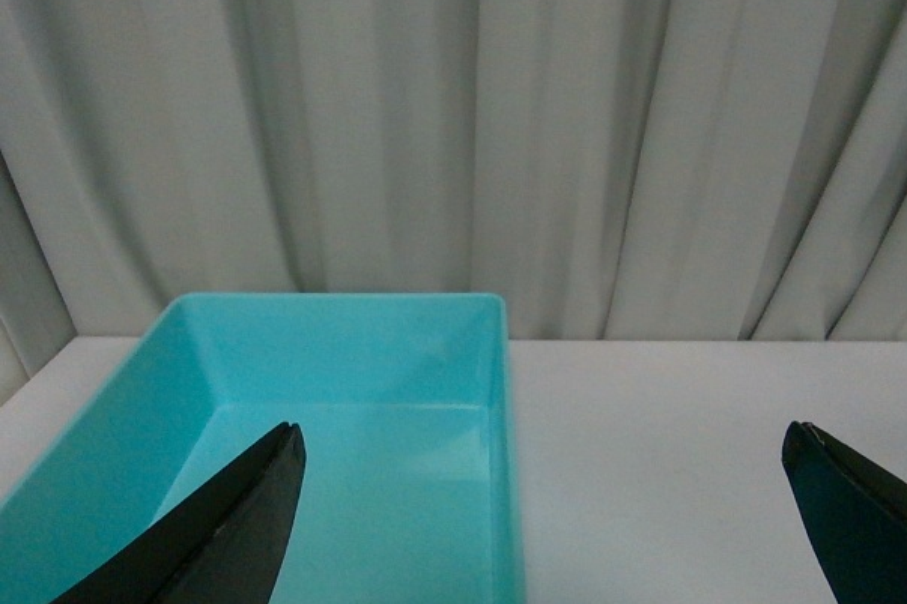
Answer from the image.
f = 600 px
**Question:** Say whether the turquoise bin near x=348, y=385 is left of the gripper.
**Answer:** Yes

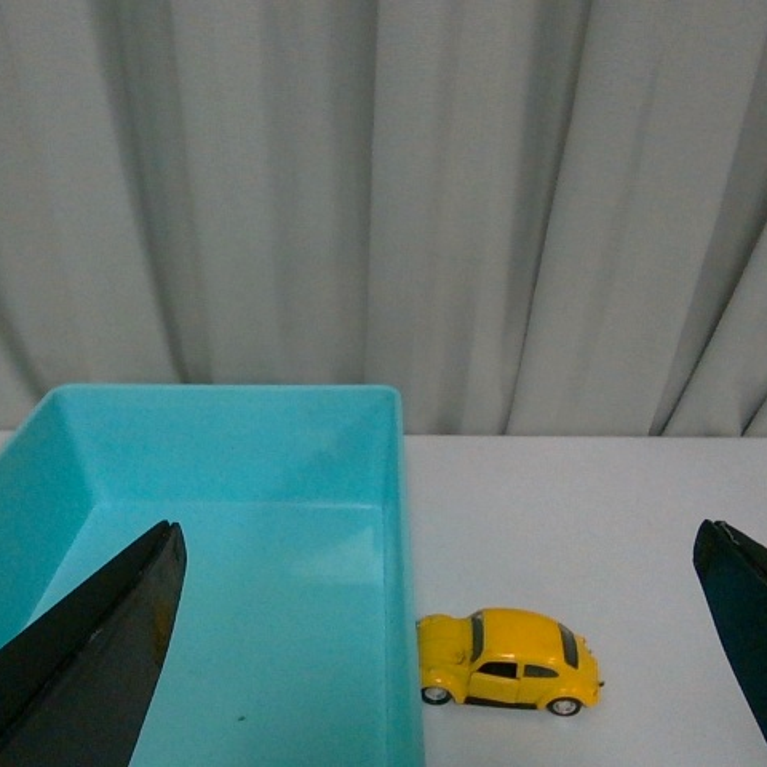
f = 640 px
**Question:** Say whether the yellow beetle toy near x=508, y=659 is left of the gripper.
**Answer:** No

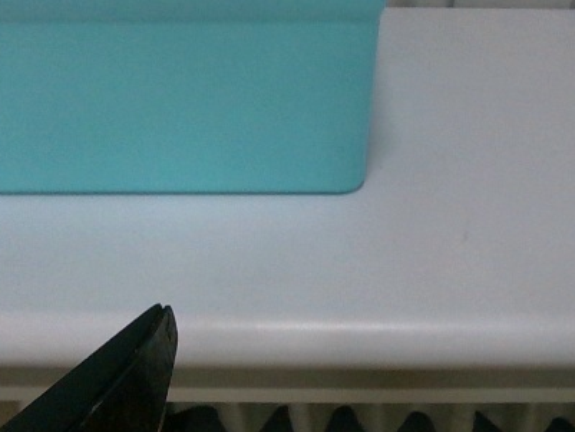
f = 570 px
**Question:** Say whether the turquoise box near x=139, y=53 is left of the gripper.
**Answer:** Yes

